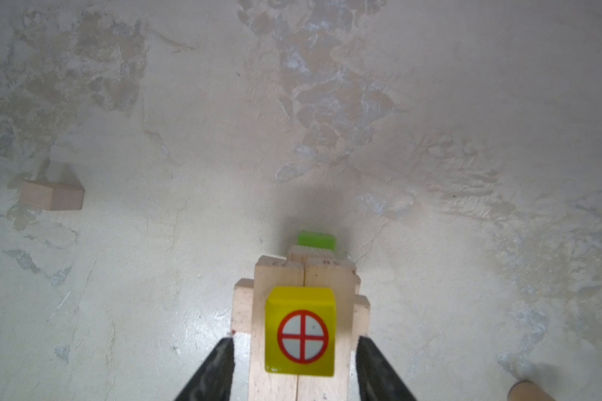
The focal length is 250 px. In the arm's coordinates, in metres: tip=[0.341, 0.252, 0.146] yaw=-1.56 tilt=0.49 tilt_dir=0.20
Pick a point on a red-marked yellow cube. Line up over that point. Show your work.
Red-marked yellow cube: at (300, 333)
Spot straight below the gripper: (295, 346)
Offset right in the picture ≈ 0.002 m
Offset up in the picture ≈ 0.005 m
Picture right, in the arm's axes = (cos(yaw), sin(yaw)) = (cos(-1.56), sin(-1.56)) = (0.011, -1.000)
Picture up, in the arm's axes = (-sin(yaw), cos(yaw)) = (1.000, 0.011)
Move = offset right * picture right + offset up * picture up = 0.002 * (0.011, -1.000) + 0.005 * (1.000, 0.011) = (0.005, -0.002) m
Target = tip + move = (0.341, 0.252) + (0.005, -0.002) = (0.346, 0.250) m
Distance to move = sqrt(0.005^2 + (-0.002)^2) = 0.005 m
Lined up to begin with (within 0.02 m)? 0.005 < 0.02, so yes
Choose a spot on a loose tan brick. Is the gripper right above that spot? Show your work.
Loose tan brick: at (51, 195)
Spot straight below the gripper: (295, 346)
Offset right in the picture ≈ -0.214 m
Offset up in the picture ≈ 0.068 m
Picture right, in the arm's axes = (cos(yaw), sin(yaw)) = (cos(-1.56), sin(-1.56)) = (0.011, -1.000)
Picture up, in the arm's axes = (-sin(yaw), cos(yaw)) = (1.000, 0.011)
Move = offset right * picture right + offset up * picture up = -0.214 * (0.011, -1.000) + 0.068 * (1.000, 0.011) = (0.066, 0.215) m
Target = tip + move = (0.341, 0.252) + (0.066, 0.215) = (0.407, 0.467) m
Distance to move = sqrt(0.066^2 + 0.215^2) = 0.225 m
Lined up (within 0.02 m)? 0.225 >= 0.02, so no
